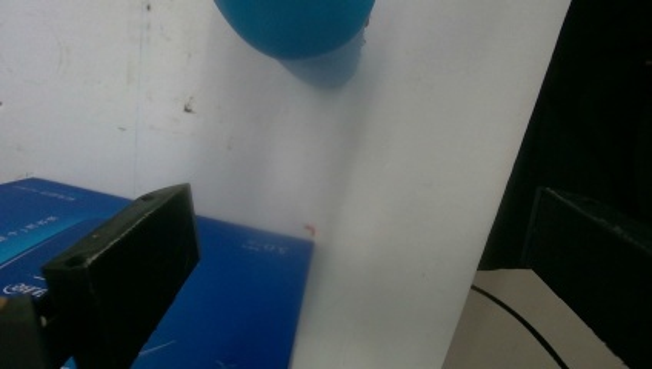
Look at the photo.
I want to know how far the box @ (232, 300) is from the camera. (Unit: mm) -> 189 millimetres
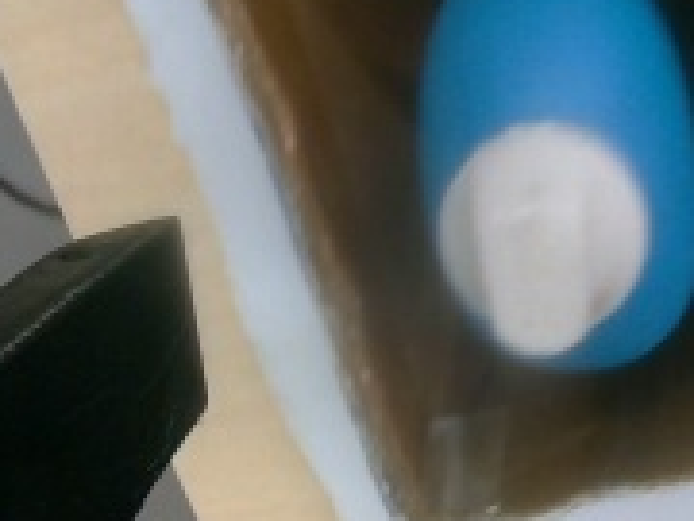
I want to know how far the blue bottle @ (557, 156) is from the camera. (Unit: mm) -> 122 millimetres
